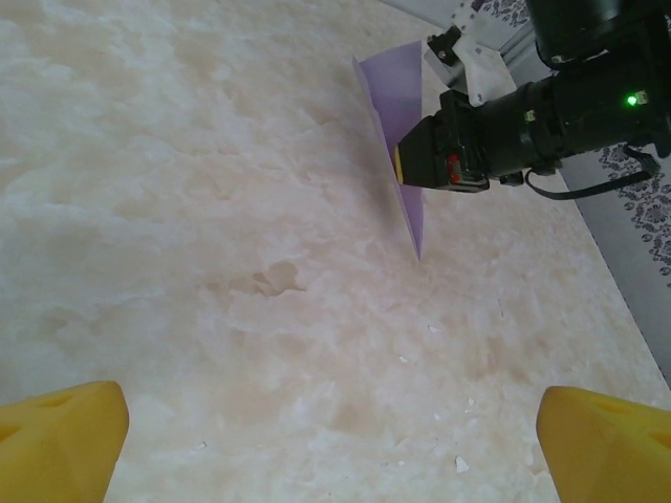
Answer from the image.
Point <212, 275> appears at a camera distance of 29.3 cm.
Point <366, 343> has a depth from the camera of 34.0 cm.
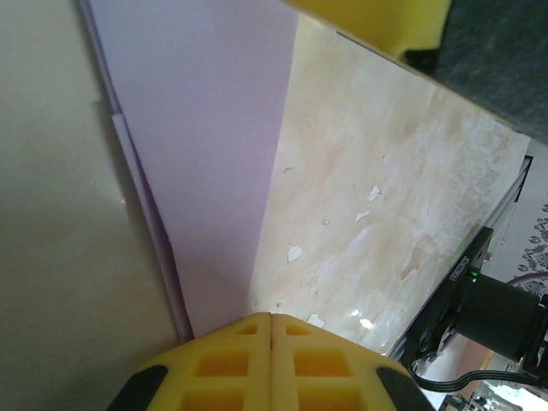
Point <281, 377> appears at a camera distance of 6.1 cm.
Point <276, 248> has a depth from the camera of 9.5 cm.
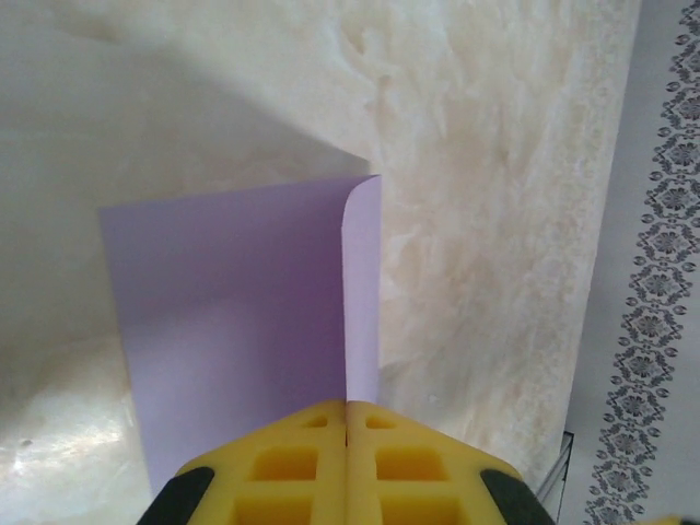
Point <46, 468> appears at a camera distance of 9.3 cm.
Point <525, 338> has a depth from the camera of 37.1 cm.
